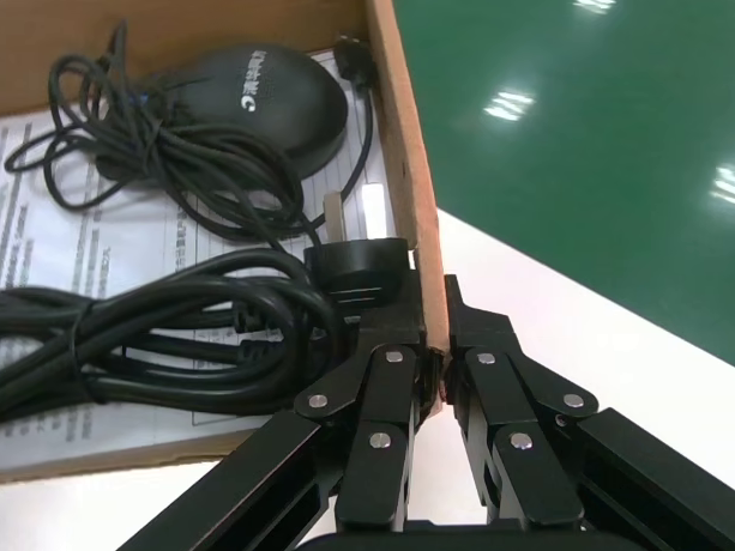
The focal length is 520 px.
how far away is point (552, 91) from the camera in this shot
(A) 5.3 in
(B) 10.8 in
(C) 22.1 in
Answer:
C
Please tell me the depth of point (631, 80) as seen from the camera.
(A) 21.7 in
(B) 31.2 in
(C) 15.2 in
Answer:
A
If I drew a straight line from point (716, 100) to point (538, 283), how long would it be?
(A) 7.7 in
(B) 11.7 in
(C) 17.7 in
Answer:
B
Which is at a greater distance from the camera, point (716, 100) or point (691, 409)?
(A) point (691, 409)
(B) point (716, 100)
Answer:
B
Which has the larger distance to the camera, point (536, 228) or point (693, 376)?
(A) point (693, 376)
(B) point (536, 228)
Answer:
B
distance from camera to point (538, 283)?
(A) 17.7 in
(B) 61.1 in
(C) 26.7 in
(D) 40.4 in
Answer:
A
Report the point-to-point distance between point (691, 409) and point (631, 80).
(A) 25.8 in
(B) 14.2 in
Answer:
B
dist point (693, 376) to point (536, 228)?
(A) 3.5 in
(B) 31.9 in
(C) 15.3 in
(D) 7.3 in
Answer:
D
